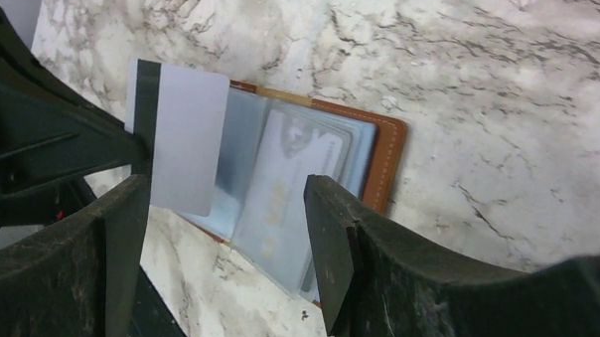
Q1. How far is the white VIP card at (301, 149) in front of your fingers, counting only the direction they point in metres?
A1. Moving straight along its axis, the tool tip reaches the level of the white VIP card at (301, 149) after 0.057 meters.

Q2. To get my fingers lined up with the white VIP card at (301, 149), which way and how far do I move sideways in metres?
A2. The lateral offset of the white VIP card at (301, 149) from the gripper fingertips is 0.036 meters to the right.

